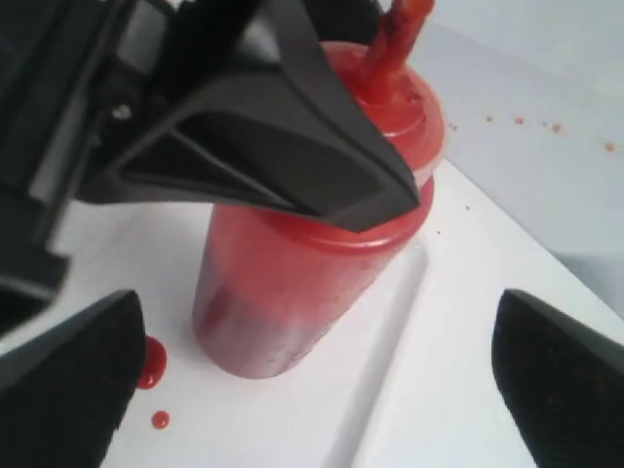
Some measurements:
<question>Can you estimate how far the tray at (263, 420) is from the surface at (168, 446)? Use a full sentence.</question>
<answer>Taking depth into account, the surface at (168, 446) and the tray at (263, 420) are 2.1 inches apart.</answer>
<question>Given the surface at (480, 108) and the tray at (263, 420), return the one closer to the camera. Use a full sentence.</question>
<answer>Comparing the surface at (480, 108) and the tray at (263, 420), the smaller distance from the camera belongs to the tray at (263, 420).</answer>
<question>Do you think the surface at (437, 308) or the surface at (168, 446) is closer to the camera? Use a full sentence.</question>
<answer>Between the surface at (437, 308) and the surface at (168, 446), the lens is nearest to the surface at (168, 446).</answer>
<question>How much farther from the viewer is the surface at (256, 388) than the surface at (79, 346)? Use a full sentence.</question>
<answer>Along the viewing axis, the surface at (256, 388) lies beyond the surface at (79, 346) by 7.4 inches.</answer>
<question>How far into the scene is the surface at (574, 115), counting from the camera? Use a full sentence.</question>
<answer>The image puts the surface at (574, 115) at a depth of 15.0 inches.</answer>
<question>Has the surface at (65, 346) got more than 5 inches of space between it and the camera?</question>
<answer>Nope.</answer>
